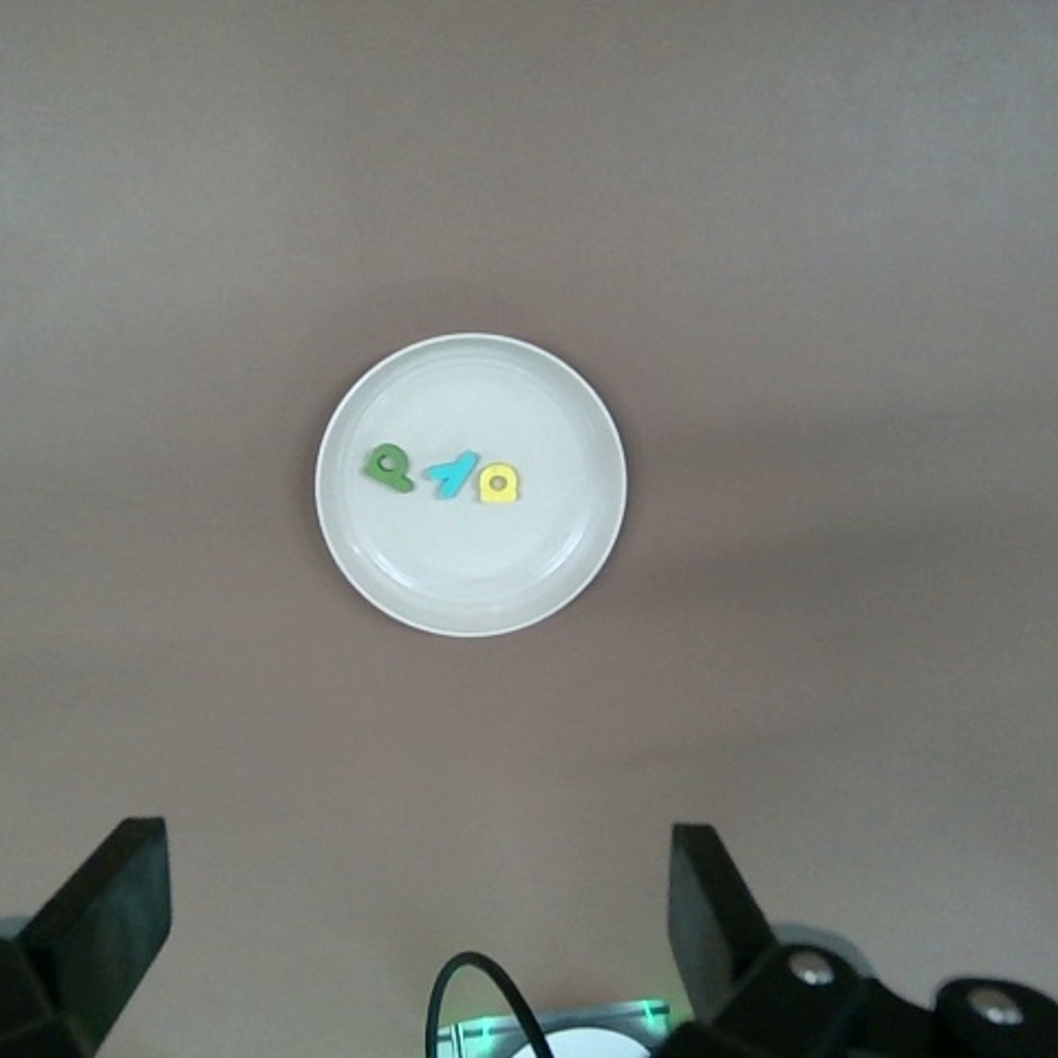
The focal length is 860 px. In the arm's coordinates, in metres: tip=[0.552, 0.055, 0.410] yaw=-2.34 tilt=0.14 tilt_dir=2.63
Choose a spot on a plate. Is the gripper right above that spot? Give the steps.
Plate: pixel (470, 463)
Going straight down, the gripper lands at: (438, 471)
Offset right in the picture ~ 0.021 m
Offset up in the picture ~ 0.005 m
Picture right, in the arm's axes = (cos(yaw), sin(yaw)) = (cos(-2.34), sin(-2.34)) = (-0.696, -0.718)
Picture up, in the arm's axes = (-sin(yaw), cos(yaw)) = (0.718, -0.696)
Move = offset right * picture right + offset up * picture up = 0.021 * (-0.696, -0.718) + 0.005 * (0.718, -0.696) = (-0.011, -0.019) m
Goal = tip + move = (0.552, 0.055) + (-0.011, -0.019) = (0.541, 0.036) m
Distance to move = sqrt((-0.011)**2 + (-0.019)**2) = 0.022 m
Lined up (within 0.02 m)? 0.022 >= 0.02, so no
